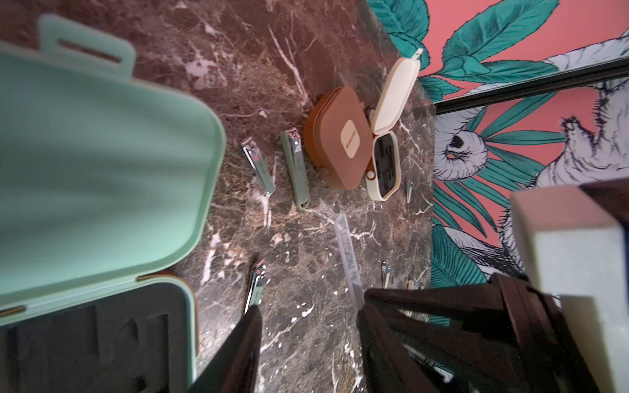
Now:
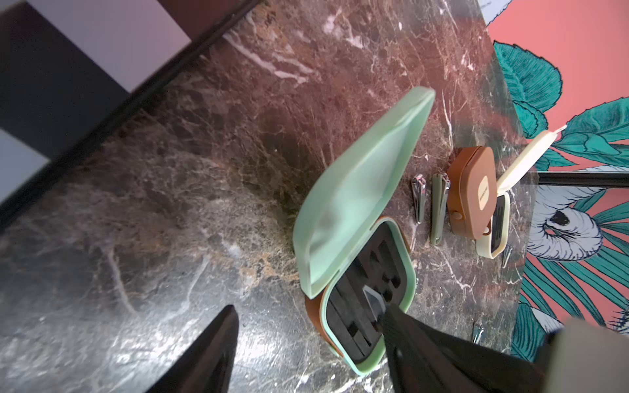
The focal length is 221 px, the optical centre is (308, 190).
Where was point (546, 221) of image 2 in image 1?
[447, 147]
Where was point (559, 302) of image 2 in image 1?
[462, 216]
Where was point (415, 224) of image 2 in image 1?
[264, 195]
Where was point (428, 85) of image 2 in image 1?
[237, 20]
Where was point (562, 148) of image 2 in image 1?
[447, 75]
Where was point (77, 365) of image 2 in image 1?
out of view
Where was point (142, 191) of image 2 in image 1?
out of view
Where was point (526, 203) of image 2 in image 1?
[424, 135]
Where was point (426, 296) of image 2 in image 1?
[306, 264]
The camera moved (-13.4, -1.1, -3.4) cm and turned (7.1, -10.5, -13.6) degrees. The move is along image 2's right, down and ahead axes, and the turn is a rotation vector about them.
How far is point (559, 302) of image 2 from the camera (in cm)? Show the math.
Match in image 1: (462, 216)
Lens distortion: small, but non-square pixels can throw off triangulation
Depth ≈ 60.6 cm
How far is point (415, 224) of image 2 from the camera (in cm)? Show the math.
Match in image 1: (264, 195)
Lens distortion: small
Without the rotation = (264, 195) rotated by (-7.1, 10.5, 13.6) degrees = (301, 216)
Shift in x = 301 - 415 = -114 px
Pixels from centre = 301 - 308 = -7 px
Depth = (focal length * move right - pixels from centre * move ahead) / shift = (221 * (-13.4) - (-7) * (-3.4)) / (-114) = (-2961.4 - 23.8) / (-114) = -2985.2 / (-114) = 26.2 cm
